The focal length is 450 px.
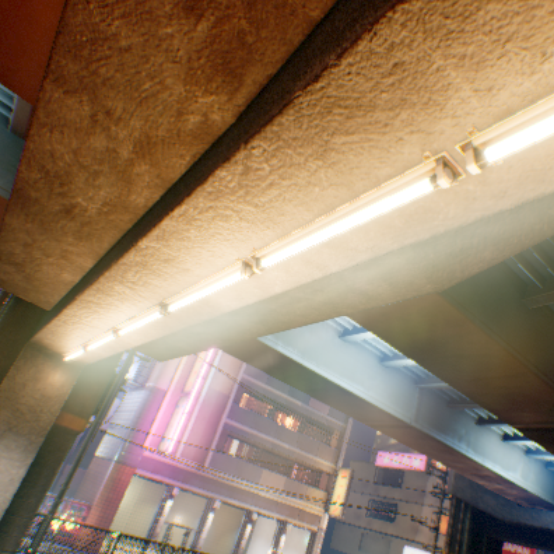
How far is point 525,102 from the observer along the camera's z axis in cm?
233

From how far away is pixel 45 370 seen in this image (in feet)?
40.9

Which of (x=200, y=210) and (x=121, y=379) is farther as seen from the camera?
(x=121, y=379)

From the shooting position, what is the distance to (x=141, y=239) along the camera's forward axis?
5.20 meters

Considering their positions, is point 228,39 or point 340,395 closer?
point 228,39

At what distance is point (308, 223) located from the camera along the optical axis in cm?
387

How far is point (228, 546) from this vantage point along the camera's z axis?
34496mm

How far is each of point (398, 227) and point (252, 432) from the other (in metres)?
28.4

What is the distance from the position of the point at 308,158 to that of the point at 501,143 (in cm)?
129

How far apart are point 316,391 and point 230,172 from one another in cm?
1077

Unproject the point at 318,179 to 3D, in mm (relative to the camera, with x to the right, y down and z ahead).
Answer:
(324, -715, 3389)

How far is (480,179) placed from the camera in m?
2.85

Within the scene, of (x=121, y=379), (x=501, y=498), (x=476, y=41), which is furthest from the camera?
(x=501, y=498)

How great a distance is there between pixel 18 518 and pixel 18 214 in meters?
8.69

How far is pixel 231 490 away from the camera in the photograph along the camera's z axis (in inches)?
1106

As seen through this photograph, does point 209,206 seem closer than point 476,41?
No

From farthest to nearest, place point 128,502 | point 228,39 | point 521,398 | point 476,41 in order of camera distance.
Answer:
point 128,502 > point 521,398 > point 228,39 > point 476,41

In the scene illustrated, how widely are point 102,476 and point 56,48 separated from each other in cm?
2661

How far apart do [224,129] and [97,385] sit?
1122 cm

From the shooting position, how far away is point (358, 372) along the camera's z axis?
41.7 ft

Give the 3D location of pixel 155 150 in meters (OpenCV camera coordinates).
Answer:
(-1.19, -1.26, 4.80)

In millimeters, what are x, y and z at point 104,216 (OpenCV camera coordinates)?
(-2281, -791, 6387)

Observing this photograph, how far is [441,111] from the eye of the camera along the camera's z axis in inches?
101
